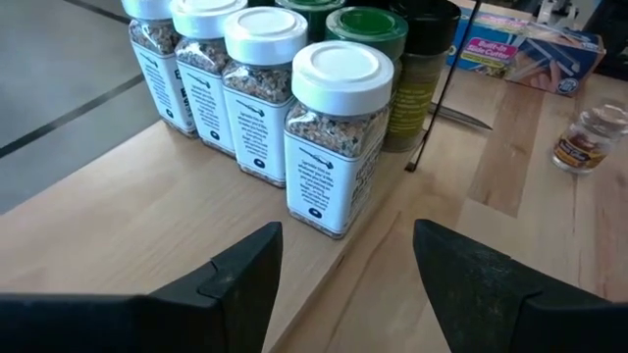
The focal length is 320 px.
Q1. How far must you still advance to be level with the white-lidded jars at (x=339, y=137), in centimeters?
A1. To be level with the white-lidded jars at (x=339, y=137), the gripper must still advance 5.0 cm.

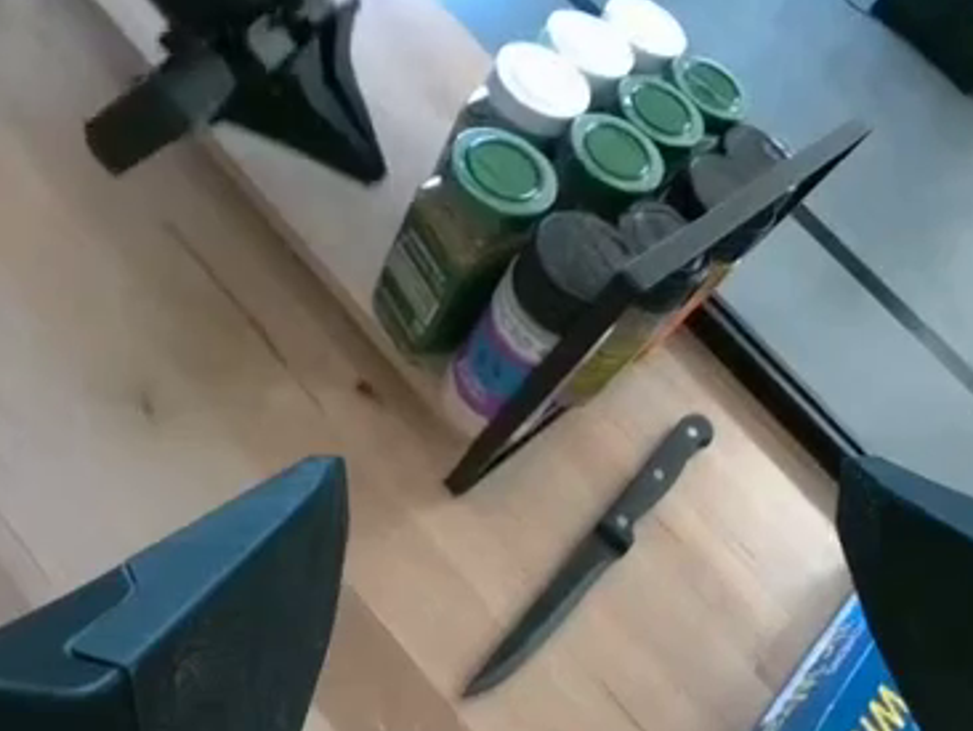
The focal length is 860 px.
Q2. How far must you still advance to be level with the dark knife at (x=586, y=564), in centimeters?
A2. To be level with the dark knife at (x=586, y=564), the gripper must still advance 26.2 cm.

